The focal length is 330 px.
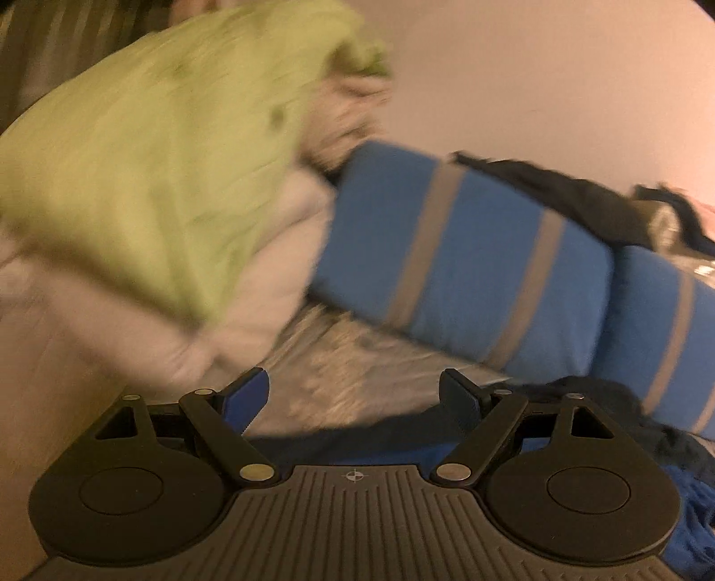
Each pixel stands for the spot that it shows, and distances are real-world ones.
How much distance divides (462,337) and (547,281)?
0.580ft

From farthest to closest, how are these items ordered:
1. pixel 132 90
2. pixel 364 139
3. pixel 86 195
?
1. pixel 364 139
2. pixel 132 90
3. pixel 86 195

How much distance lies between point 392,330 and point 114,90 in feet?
1.776

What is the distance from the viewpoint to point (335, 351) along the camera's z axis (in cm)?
49.8

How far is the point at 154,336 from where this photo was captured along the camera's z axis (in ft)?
0.952

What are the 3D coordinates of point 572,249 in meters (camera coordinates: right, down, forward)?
(0.379, -0.085, 0.481)

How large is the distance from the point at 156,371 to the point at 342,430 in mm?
213

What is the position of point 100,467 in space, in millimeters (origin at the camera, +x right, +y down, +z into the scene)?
(-55, 37, 49)

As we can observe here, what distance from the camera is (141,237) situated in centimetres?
20.9

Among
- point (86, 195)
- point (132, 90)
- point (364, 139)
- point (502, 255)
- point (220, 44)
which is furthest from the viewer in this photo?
point (364, 139)

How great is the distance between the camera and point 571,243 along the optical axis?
48.2 centimetres

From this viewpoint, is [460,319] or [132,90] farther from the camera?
[460,319]

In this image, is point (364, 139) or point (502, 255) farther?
point (364, 139)

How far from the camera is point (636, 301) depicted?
1.459ft

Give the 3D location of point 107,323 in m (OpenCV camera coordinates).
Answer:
(-0.253, 0.026, 0.270)

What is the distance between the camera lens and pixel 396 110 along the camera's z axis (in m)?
0.804

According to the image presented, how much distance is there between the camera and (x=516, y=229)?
49.2 centimetres

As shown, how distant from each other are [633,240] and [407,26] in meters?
0.793

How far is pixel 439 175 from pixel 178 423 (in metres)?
0.527

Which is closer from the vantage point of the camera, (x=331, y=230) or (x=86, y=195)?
(x=86, y=195)

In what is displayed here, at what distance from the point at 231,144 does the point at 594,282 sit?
59.5 cm

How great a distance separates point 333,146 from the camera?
55.5cm

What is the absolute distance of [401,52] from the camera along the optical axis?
2.394ft
